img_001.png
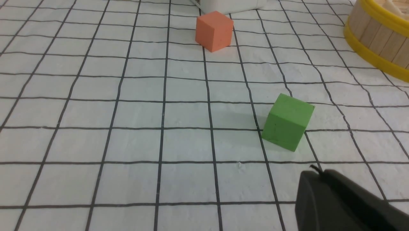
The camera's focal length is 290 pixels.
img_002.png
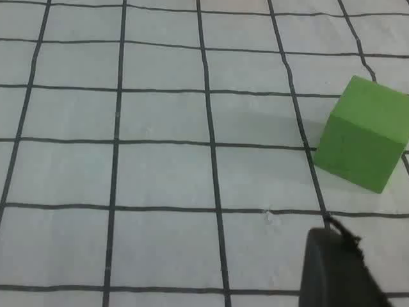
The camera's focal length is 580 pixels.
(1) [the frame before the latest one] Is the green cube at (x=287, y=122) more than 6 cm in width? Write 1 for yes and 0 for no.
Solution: 0
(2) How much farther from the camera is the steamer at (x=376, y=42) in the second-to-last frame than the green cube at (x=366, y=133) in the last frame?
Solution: 13.5 cm
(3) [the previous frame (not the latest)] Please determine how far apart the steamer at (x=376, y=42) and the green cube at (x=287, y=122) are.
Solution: 23.2 cm
